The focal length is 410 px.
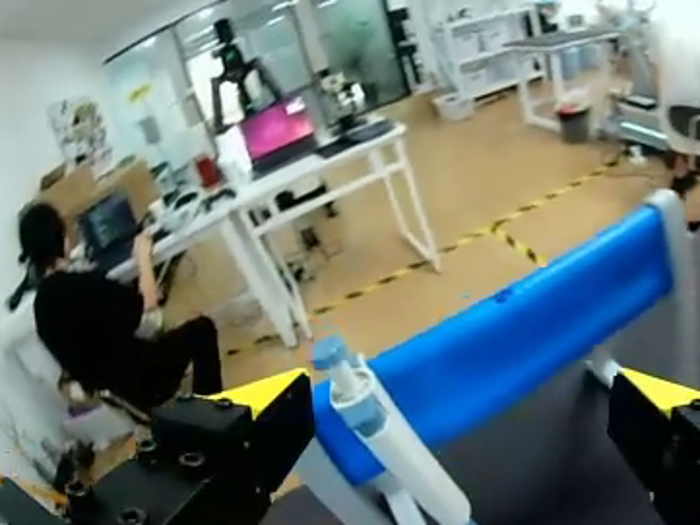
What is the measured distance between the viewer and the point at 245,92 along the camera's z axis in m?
2.678

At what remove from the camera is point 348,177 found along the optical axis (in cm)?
360.6

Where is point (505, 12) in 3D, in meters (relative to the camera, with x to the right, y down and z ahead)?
(1.578, -2.779, 3.703)

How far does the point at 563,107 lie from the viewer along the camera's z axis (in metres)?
2.473

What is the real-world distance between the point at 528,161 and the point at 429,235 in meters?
1.258

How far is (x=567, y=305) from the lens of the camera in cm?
22.0

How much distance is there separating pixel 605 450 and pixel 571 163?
2504mm

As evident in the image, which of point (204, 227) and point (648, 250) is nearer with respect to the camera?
point (648, 250)

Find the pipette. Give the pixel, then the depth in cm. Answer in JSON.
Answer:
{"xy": [390, 448], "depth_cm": 18.7}

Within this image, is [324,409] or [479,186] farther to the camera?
[479,186]

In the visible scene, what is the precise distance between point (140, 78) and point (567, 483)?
6.019 meters

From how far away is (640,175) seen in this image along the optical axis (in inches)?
76.71

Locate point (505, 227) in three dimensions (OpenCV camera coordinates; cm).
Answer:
(82.2, -18.2, 207.7)

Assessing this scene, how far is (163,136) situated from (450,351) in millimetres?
5776

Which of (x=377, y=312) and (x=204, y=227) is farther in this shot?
(x=377, y=312)

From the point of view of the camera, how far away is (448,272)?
196.6 cm

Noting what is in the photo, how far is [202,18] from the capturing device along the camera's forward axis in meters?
4.581

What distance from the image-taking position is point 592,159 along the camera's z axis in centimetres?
229.1
